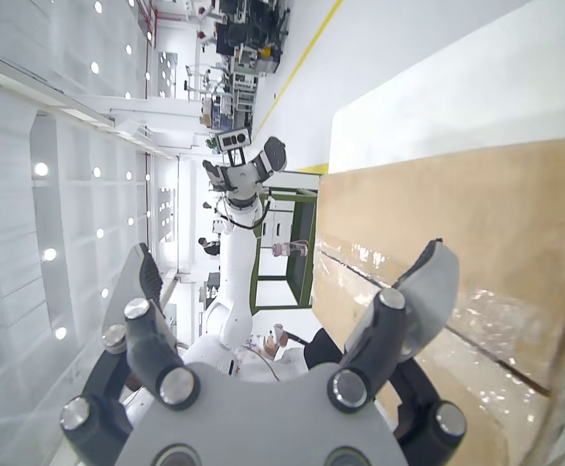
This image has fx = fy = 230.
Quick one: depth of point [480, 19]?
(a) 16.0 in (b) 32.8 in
b
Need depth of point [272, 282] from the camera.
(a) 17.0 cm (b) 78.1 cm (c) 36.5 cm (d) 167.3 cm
d
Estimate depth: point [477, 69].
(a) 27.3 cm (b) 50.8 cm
a
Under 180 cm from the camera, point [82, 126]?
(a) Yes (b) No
b
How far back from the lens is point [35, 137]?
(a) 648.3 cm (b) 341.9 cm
b
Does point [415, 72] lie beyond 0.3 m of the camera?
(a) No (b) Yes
b
